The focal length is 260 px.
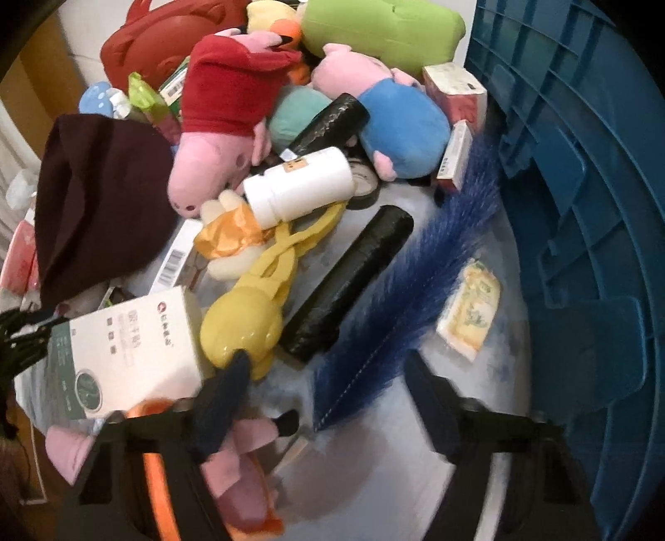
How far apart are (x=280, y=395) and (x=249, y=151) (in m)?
0.22

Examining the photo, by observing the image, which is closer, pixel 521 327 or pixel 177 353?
pixel 177 353

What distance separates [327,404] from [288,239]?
0.13 metres

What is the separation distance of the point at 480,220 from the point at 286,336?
0.617 feet

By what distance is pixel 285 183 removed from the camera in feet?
0.58

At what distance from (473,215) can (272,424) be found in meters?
0.22

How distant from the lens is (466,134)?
0.20m

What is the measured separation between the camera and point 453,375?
0.614 ft

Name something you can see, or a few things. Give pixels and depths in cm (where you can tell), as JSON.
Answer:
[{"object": "blue crate", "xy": [582, 208]}, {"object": "blue feather duster", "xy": [399, 291], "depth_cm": 19.9}]

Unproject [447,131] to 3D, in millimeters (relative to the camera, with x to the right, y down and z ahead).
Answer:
(115, -146, 198)

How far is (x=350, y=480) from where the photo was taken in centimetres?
15.4

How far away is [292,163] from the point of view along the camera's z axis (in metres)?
0.18

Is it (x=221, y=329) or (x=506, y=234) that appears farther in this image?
(x=506, y=234)

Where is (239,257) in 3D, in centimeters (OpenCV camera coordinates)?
(-6.7, -1.9, 18.4)

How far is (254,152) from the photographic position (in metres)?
0.21

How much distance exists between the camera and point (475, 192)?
0.19m

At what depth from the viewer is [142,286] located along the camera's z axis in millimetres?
221
